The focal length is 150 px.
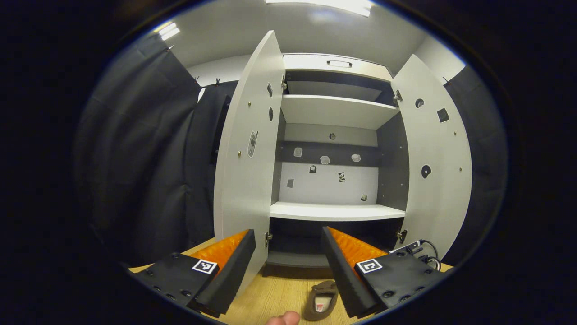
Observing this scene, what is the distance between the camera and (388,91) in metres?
0.515

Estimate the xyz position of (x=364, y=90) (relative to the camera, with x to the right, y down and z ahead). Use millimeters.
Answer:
(431, -474, 630)

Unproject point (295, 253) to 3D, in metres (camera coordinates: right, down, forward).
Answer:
(0.034, 0.452, 0.542)

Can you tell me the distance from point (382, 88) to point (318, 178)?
2.259 ft

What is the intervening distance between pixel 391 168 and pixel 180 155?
1281 mm

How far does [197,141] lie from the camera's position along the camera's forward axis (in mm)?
916

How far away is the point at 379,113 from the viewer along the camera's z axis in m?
0.546

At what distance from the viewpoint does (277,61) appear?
15.88 inches

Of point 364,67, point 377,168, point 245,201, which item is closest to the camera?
point 245,201

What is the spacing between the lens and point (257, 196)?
1.102 ft

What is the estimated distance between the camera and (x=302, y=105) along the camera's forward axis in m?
0.606

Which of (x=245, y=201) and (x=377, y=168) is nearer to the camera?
(x=245, y=201)

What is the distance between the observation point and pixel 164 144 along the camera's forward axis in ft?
2.307

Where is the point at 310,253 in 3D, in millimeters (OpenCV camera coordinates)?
(107, 458, 544)

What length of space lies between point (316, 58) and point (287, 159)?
0.663 m

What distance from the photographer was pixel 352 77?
546mm

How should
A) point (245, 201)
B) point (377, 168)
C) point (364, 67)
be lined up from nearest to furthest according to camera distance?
point (245, 201) → point (364, 67) → point (377, 168)

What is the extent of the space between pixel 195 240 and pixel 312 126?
1.285m

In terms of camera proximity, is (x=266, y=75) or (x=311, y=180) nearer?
(x=266, y=75)

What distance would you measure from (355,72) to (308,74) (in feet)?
0.791

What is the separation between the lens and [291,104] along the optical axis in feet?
2.001

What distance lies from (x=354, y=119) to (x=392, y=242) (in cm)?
70.4
